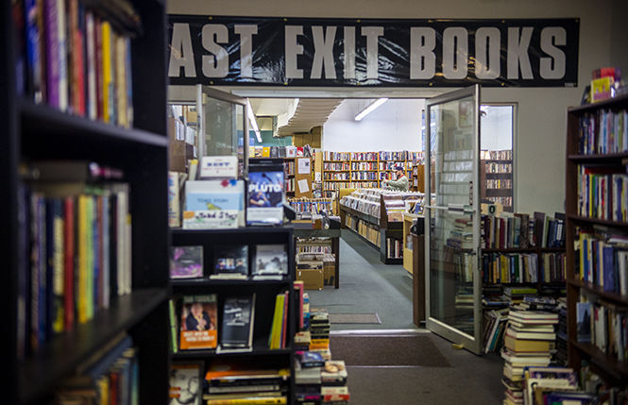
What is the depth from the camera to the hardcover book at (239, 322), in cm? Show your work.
Edges: (238, 296), (236, 349)
Real size across the view ≈ 31.1 cm
Size in pixels = √((238 - 236)² + (349 - 296)²) = 53 px
Focal length ≈ 510 px
Distance from the camera = focal length × real size / size in pixels = 510 × 31.1 / 53 = 299.3 cm
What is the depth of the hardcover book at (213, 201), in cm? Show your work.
Edges: (183, 204), (245, 204)
Real size across the view ≈ 35.0 cm
Size in pixels = 245 - 183 = 62 px
Distance from the camera = focal length × real size / size in pixels = 510 × 35.0 / 62 = 287.9 cm
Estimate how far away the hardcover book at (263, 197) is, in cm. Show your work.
Edges: (266, 170), (266, 224)
Real size across the view ≈ 32.0 cm
Size in pixels = 224 - 170 = 54 px
Distance from the camera = focal length × real size / size in pixels = 510 × 32.0 / 54 = 302.2 cm
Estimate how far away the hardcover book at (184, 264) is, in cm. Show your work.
Edges: (170, 262), (203, 262)
Real size across the view ≈ 19.5 cm
Size in pixels = 203 - 170 = 33 px
Distance from the camera = focal length × real size / size in pixels = 510 × 19.5 / 33 = 301.4 cm
